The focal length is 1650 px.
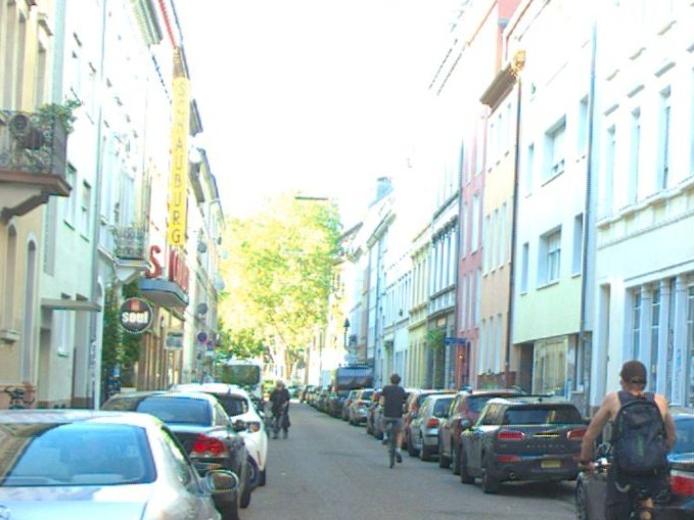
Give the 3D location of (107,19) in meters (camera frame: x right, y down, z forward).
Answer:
(-5.99, -5.76, 43.60)

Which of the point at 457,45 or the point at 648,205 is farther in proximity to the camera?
the point at 457,45

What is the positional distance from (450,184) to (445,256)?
3078 mm

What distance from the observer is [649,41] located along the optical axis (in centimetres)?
3413

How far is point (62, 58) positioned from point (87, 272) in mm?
7264

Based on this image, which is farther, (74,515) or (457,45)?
(457,45)

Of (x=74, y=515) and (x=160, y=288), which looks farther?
(x=160, y=288)

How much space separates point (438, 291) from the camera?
73.9 meters

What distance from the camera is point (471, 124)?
64.1 metres

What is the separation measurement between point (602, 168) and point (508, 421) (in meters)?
13.6

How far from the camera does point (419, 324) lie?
262 feet

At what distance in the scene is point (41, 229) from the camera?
32930 mm

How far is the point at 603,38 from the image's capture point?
127 ft

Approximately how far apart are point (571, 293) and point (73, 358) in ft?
39.1

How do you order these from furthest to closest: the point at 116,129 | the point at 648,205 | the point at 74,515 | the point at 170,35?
the point at 170,35 → the point at 116,129 → the point at 648,205 → the point at 74,515

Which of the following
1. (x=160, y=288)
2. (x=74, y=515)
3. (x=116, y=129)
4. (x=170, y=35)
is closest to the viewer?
(x=74, y=515)

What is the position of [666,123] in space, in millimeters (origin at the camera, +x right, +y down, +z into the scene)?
(6401, -2650, 32845)

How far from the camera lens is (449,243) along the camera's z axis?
2792 inches

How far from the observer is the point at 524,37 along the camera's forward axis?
4822 centimetres

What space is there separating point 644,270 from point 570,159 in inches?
337

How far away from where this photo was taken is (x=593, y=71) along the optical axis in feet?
127

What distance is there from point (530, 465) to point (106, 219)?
2314cm

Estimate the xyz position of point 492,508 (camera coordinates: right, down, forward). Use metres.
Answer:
(1.98, 3.23, 22.41)
